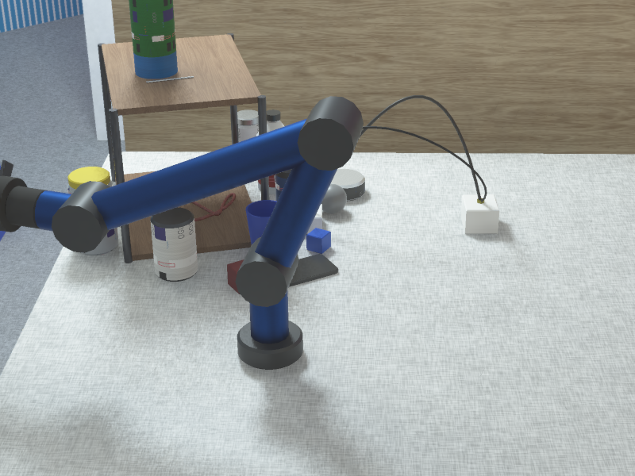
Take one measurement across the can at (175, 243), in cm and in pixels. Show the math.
True span ≈ 7.2 cm
Edge pixels: (152, 246), (195, 242)
Span in the image = √((195 - 152)² + (246 - 242)²) = 43 px
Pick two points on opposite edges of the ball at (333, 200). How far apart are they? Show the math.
True span ≈ 5.4 cm
Edge pixels: (328, 212), (341, 187)
Span in the image = √((341 - 328)² + (212 - 187)²) = 28 px
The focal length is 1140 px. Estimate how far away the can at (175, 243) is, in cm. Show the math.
Distance from the camera = focal length × true span / span in the image = 1140 × 7.2 / 43 = 190.9 cm
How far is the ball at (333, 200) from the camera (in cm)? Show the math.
Distance from the camera = focal length × true span / span in the image = 1140 × 5.4 / 28 = 219.9 cm
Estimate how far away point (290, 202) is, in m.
1.606
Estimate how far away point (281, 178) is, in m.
2.159
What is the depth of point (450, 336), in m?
1.800
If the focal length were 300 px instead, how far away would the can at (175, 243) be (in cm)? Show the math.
Distance from the camera = focal length × true span / span in the image = 300 × 7.2 / 43 = 50.2 cm
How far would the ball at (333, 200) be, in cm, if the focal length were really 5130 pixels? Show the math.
Distance from the camera = focal length × true span / span in the image = 5130 × 5.4 / 28 = 989.4 cm
